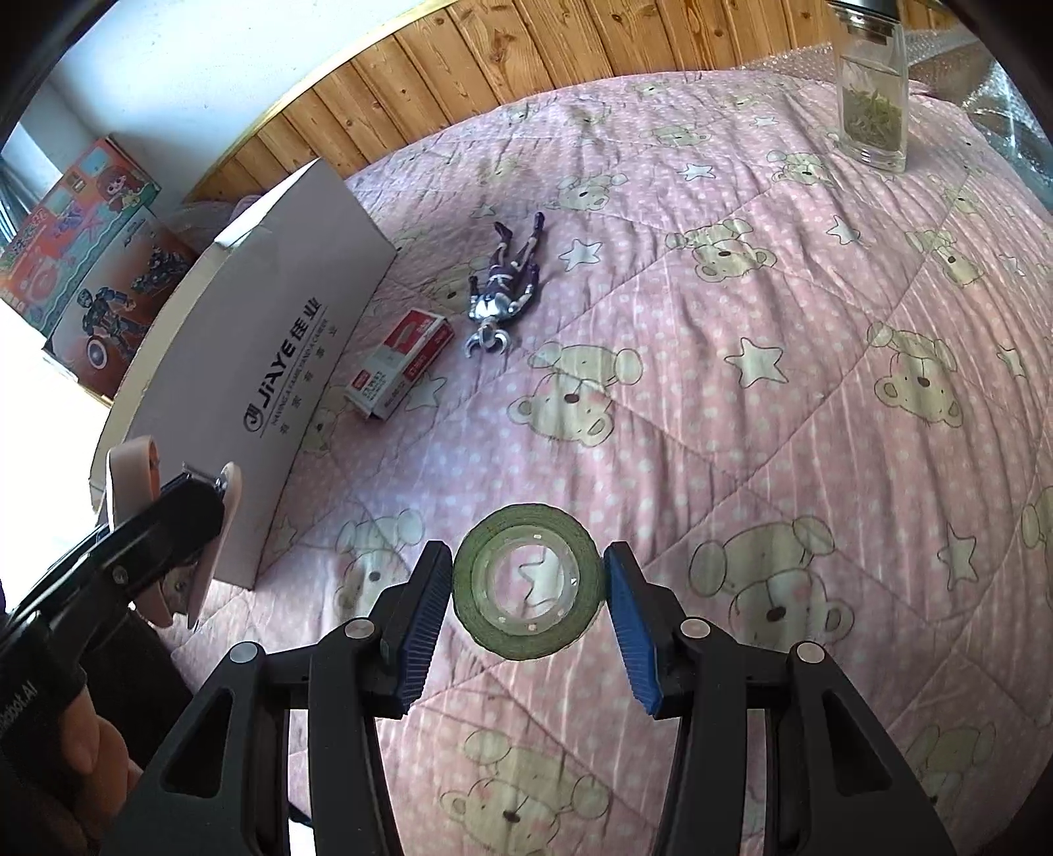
<question>Grasp planning: width of the tape roll near (576, 587)? (Unit: m)</question>
<answer>0.046 m, roughly.</answer>
<question>Range to the figurine near (499, 301)? (Unit: m)</question>
<answer>Maybe 0.217 m.</answer>
<question>In terms of depth, which comes first from the camera: the pink quilt near (776, 367) or the tape roll near (576, 587)?</question>
<answer>The tape roll sits closer.</answer>
